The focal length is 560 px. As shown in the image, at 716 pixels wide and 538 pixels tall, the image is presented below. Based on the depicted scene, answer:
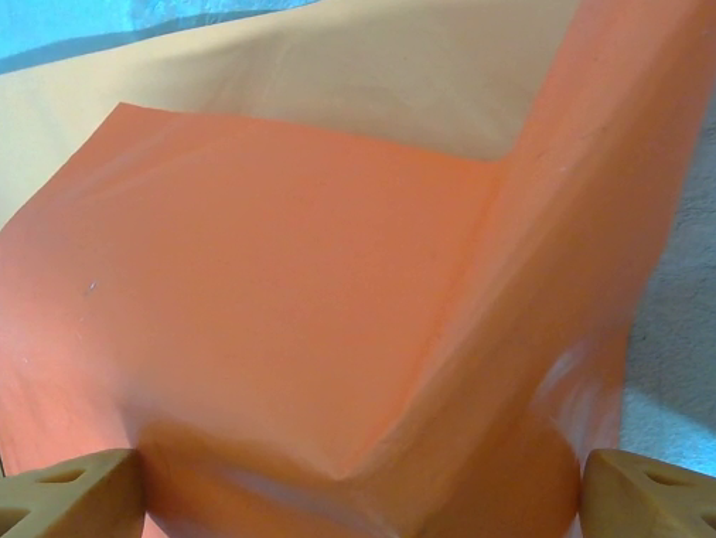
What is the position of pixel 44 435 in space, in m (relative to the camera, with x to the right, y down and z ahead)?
(-0.071, 0.038, 0.126)

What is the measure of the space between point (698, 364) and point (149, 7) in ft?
0.60

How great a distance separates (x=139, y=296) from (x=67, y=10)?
17.3cm

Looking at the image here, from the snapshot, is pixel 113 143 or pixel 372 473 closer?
pixel 372 473

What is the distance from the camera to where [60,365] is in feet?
0.35

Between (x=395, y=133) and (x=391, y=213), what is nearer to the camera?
(x=391, y=213)

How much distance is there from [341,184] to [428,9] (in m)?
0.04

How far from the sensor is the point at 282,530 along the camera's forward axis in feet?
0.24

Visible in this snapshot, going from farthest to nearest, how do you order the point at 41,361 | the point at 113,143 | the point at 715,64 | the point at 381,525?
the point at 113,143
the point at 41,361
the point at 715,64
the point at 381,525

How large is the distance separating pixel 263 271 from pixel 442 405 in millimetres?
39

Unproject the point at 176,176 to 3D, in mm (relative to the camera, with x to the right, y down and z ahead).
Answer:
(-40, -21, 124)

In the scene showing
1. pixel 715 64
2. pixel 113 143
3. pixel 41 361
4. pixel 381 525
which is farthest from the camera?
pixel 113 143

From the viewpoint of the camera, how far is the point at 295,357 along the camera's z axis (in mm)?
78

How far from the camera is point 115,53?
200mm

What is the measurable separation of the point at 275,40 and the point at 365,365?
10.5 cm

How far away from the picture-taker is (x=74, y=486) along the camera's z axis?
0.253 ft

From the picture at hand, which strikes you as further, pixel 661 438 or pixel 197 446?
pixel 661 438

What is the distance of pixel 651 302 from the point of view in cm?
10.0

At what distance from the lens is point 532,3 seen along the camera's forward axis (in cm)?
10.1

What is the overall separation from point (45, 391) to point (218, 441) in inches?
2.38

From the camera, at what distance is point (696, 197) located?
0.09 m

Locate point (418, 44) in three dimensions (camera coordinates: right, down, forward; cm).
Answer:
(1.3, -4.8, 11.8)

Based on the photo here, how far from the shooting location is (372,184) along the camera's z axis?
3.87 inches
